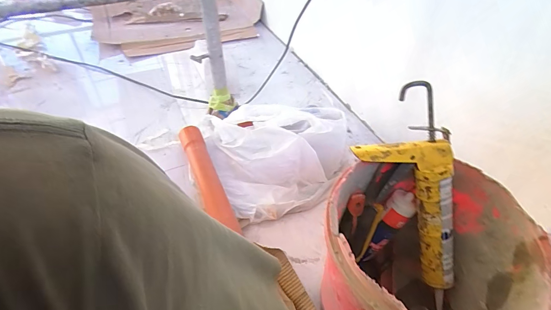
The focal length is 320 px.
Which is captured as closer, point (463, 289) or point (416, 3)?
point (463, 289)

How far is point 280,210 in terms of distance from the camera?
0.769 m

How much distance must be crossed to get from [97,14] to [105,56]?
0.412 metres

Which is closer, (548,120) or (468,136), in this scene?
(548,120)

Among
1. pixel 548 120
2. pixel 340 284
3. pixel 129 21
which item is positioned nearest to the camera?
pixel 340 284

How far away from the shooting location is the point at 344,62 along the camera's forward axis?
1.244 metres

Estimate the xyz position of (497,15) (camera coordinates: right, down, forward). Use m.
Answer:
(0.428, -0.269, 0.611)

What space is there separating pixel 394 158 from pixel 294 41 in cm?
91.8

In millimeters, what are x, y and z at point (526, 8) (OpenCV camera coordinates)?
(436, -256, 551)

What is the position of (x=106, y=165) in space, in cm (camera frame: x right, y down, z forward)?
(-8.2, 0.5, 15.4)

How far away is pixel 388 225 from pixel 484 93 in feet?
1.132

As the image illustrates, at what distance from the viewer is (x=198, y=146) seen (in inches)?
33.94

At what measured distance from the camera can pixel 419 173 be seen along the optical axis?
0.499 meters

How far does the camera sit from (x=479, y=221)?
20.56 inches

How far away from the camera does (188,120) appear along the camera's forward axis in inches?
42.16

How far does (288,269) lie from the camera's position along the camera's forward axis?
0.624 m

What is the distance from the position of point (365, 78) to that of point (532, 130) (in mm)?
746

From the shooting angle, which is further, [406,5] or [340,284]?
[406,5]

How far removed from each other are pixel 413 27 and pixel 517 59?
0.452m

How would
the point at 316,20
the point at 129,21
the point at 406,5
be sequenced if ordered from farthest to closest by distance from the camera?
the point at 129,21 > the point at 316,20 > the point at 406,5

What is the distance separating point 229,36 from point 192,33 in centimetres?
16.4

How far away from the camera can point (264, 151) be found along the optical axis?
814mm

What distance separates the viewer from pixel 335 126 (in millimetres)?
819
